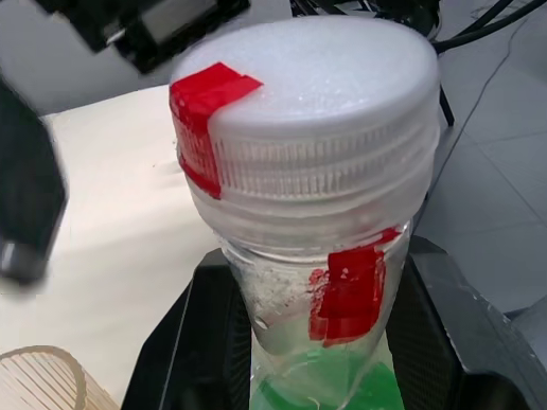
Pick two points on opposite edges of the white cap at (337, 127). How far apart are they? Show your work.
Physical size ≈ 3.0 cm
Endpoints: (212, 147), (437, 112)
Apparent size = √((437 − 212)² + (147 − 112)²) = 228 px
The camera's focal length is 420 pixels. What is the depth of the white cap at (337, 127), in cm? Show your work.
Depth = focal length × physical size / apparent size = 420 × 3.0 / 228 = 5.5 cm
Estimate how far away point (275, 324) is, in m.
0.07
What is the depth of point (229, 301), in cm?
6.5
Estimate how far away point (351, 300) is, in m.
0.06
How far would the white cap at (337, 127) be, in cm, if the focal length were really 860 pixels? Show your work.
Depth = focal length × physical size / apparent size = 860 × 3.0 / 228 = 11.3 cm
